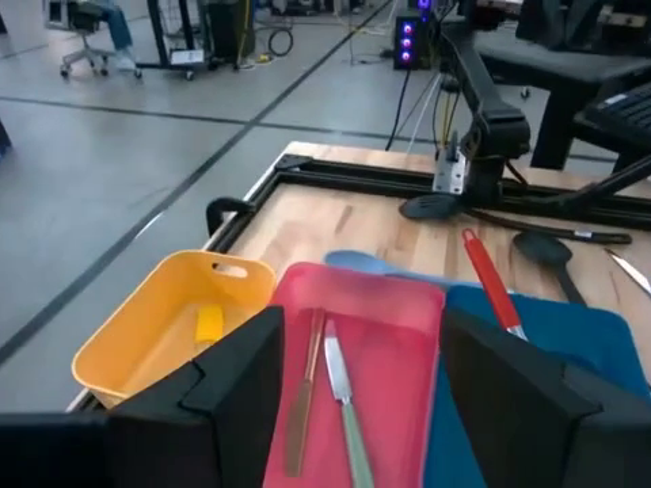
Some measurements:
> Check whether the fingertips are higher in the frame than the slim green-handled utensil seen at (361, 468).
Yes.
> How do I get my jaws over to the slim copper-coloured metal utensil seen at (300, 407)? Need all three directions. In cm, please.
3.6 centimetres to the left, 25.3 centimetres down and 27.2 centimetres forward, relative to the hand.
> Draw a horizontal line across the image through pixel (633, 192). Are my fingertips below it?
Yes.
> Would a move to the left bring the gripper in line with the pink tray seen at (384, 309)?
no
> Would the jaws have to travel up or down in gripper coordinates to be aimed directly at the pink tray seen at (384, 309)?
For pointing at the pink tray seen at (384, 309), the required vertical shift in the gripper's frame is down.
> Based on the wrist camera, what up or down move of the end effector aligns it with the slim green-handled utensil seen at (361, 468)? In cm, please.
The slim green-handled utensil seen at (361, 468) is 26.8 centimetres down.
